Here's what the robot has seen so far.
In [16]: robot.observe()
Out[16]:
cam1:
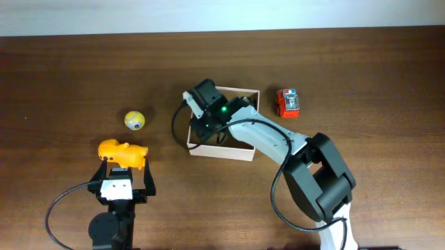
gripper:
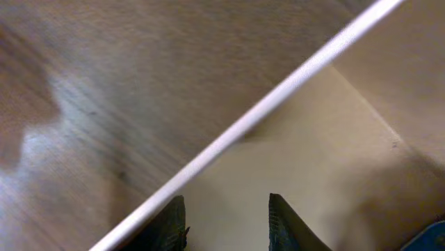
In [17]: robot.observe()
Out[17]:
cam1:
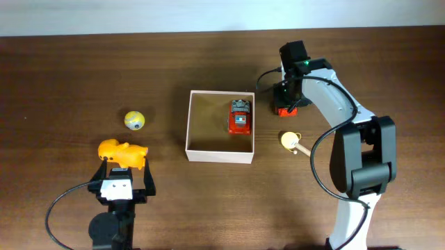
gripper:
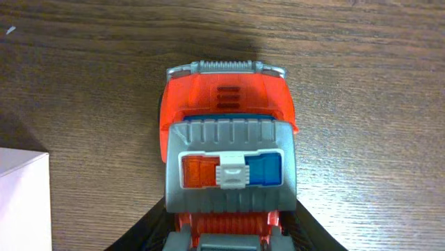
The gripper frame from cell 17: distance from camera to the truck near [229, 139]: 8.0 cm.
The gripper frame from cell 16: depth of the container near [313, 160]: 13.8 cm.
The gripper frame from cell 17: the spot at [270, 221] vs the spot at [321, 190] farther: The spot at [321, 190].
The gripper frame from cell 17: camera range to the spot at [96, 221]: 14.5 cm.
